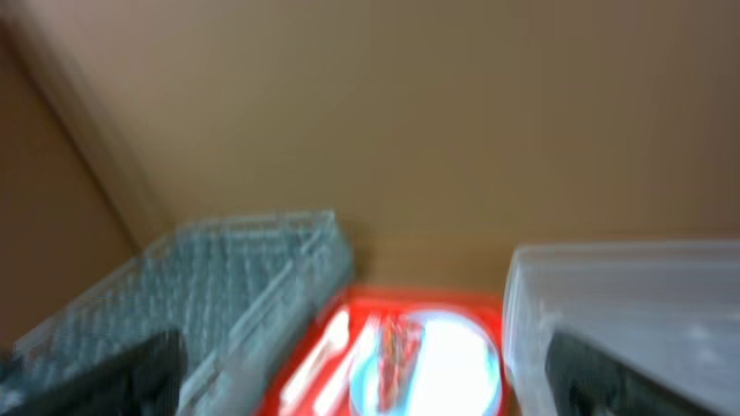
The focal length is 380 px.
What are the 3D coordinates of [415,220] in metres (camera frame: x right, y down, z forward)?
(0.096, 0.026, 0.733)

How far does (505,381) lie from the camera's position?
42.4cm

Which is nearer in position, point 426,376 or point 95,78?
point 426,376

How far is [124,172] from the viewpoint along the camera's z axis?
1.002m

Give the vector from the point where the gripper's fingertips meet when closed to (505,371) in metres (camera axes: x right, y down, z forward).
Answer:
(0.162, 0.157, 0.338)

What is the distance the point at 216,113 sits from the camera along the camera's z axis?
0.788 meters

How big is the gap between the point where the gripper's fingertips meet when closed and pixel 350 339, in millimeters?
495

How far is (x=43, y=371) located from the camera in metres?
0.659

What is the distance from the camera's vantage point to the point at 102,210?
37.49 inches

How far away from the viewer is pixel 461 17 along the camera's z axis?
1.706 feet

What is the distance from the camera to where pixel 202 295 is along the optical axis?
2.485ft

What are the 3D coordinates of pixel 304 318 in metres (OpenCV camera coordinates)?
(-0.102, 0.183, 0.616)

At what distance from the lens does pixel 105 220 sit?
3.133ft

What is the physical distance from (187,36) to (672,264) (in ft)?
2.748

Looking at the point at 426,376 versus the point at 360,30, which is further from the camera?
the point at 360,30

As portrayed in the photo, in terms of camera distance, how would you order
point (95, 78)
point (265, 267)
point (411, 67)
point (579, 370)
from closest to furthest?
point (579, 370), point (411, 67), point (265, 267), point (95, 78)

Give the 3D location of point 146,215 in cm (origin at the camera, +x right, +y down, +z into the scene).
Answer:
(-60.9, 2.4, 103.0)

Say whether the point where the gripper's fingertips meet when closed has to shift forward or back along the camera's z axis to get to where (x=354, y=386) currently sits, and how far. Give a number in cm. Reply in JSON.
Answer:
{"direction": "forward", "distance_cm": 37.3}

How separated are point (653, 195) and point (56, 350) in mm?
1047

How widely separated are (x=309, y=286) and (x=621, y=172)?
0.513 metres

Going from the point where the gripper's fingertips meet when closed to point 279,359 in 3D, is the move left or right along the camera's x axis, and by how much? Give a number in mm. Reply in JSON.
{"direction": "left", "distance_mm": 130}

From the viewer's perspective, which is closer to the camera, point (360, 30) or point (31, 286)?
point (360, 30)

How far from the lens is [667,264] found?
405 millimetres

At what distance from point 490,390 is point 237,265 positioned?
58.2 centimetres

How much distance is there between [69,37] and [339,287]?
831 millimetres

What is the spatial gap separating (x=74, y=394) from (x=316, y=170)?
2.341ft

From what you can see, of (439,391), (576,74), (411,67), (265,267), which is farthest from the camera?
(265,267)
